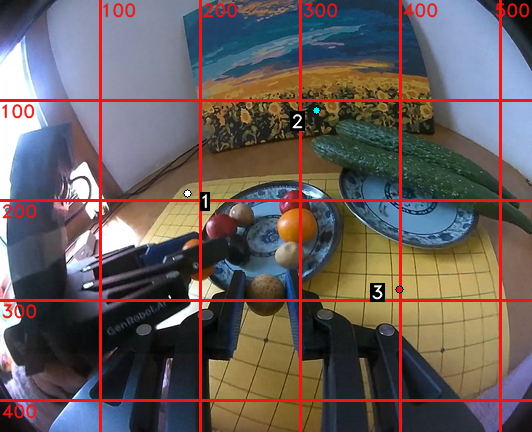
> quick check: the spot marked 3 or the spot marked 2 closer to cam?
The spot marked 3
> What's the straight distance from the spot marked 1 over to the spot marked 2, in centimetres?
~28.1 centimetres
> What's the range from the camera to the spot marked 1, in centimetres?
~32.9 centimetres
